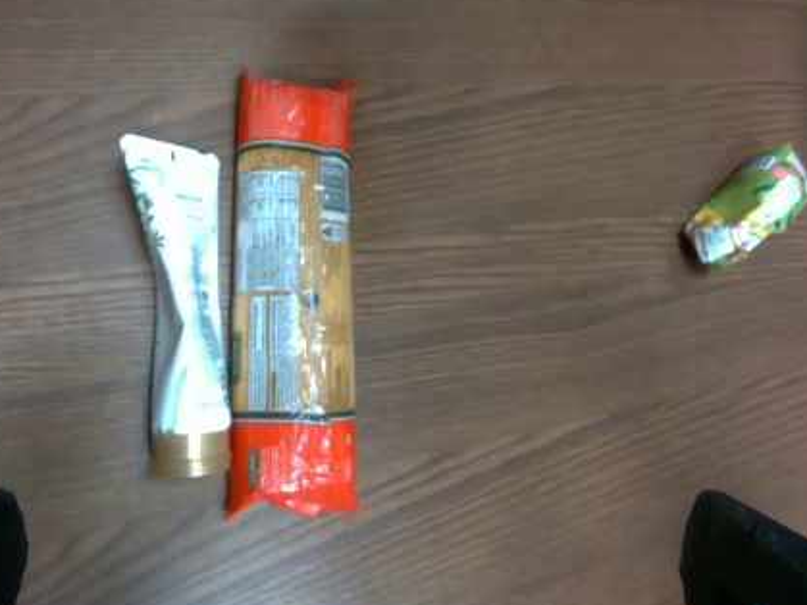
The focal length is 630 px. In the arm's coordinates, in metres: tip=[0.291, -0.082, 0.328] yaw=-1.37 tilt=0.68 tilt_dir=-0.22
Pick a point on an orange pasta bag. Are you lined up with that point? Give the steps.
Orange pasta bag: at (291, 353)
Where the gripper would land, going straight down: (185, 430)
Error right in the picture ≈ 0.065 m
Error up in the picture ≈ 0.048 m
Picture right, in the arm's axes = (cos(yaw), sin(yaw)) = (cos(-1.37), sin(-1.37)) = (0.199, -0.980)
Picture up, in the arm's axes = (-sin(yaw), cos(yaw)) = (0.980, 0.199)
Move = error right * picture right + error up * picture up = 0.065 * (0.199, -0.980) + 0.048 * (0.980, 0.199) = (0.060, -0.054) m
New position = tip + move = (0.291, -0.082) + (0.060, -0.054) = (0.351, -0.136) m
Distance to move = sqrt(0.060^2 + (-0.054)^2) = 0.081 m
Lined up (within 0.02 m)? 0.081 >= 0.02, so no
